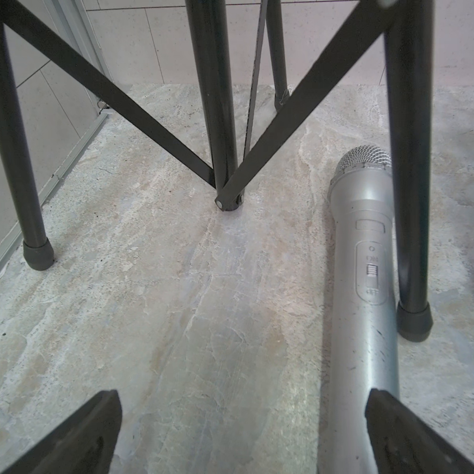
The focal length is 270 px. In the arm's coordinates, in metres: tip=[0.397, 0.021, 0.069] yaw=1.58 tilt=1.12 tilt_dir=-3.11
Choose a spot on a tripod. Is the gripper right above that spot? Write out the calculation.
Tripod: pixel (224, 123)
Going straight down, the gripper lands at: (252, 418)
Gap right in the picture: about -0.012 m
Gap up in the picture: about 0.135 m
Picture right, in the arm's axes = (cos(yaw), sin(yaw)) = (cos(1.58), sin(1.58)) = (-0.009, 1.000)
Picture up, in the arm's axes = (-sin(yaw), cos(yaw)) = (-1.000, -0.009)
Move = gap right * picture right + gap up * picture up = -0.012 * (-0.009, 1.000) + 0.135 * (-1.000, -0.009) = (-0.135, -0.013) m
Target = tip + move = (0.397, 0.021) + (-0.135, -0.013) = (0.262, 0.008) m
Distance to move = sqrt((-0.135)^2 + (-0.013)^2) = 0.136 m
Lined up (within 0.02 m)? 0.136 >= 0.02, so no
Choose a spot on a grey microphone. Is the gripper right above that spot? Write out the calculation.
Grey microphone: pixel (366, 287)
Going straight down, the gripper lands at: (252, 418)
Gap right in the picture: about 0.064 m
Gap up in the picture: about 0.053 m
Picture right, in the arm's axes = (cos(yaw), sin(yaw)) = (cos(1.58), sin(1.58)) = (-0.009, 1.000)
Picture up, in the arm's axes = (-sin(yaw), cos(yaw)) = (-1.000, -0.009)
Move = gap right * picture right + gap up * picture up = 0.064 * (-0.009, 1.000) + 0.053 * (-1.000, -0.009) = (-0.054, 0.064) m
Target = tip + move = (0.397, 0.021) + (-0.054, 0.064) = (0.343, 0.085) m
Distance to move = sqrt((-0.054)^2 + 0.064^2) = 0.084 m
Lined up (within 0.02 m)? 0.084 >= 0.02, so no
